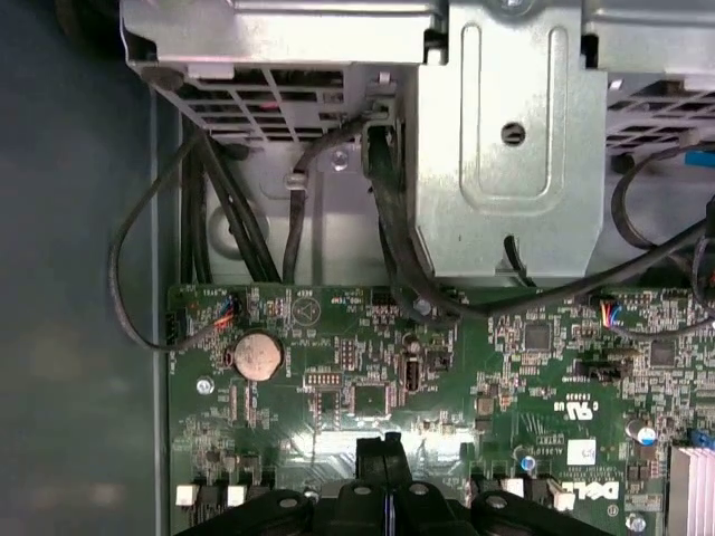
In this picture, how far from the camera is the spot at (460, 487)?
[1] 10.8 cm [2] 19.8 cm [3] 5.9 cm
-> 2
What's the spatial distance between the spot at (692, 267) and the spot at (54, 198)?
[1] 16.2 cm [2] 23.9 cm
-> 2
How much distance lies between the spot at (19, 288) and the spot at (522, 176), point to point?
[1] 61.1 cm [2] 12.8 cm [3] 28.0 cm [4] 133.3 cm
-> 2
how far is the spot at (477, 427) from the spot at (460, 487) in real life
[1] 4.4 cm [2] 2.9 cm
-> 2
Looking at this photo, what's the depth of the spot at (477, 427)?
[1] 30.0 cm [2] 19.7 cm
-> 2
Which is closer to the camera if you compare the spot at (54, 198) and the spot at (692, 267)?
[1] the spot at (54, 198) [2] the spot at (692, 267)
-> 1
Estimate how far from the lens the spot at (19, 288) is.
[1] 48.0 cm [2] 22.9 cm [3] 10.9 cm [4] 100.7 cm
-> 3
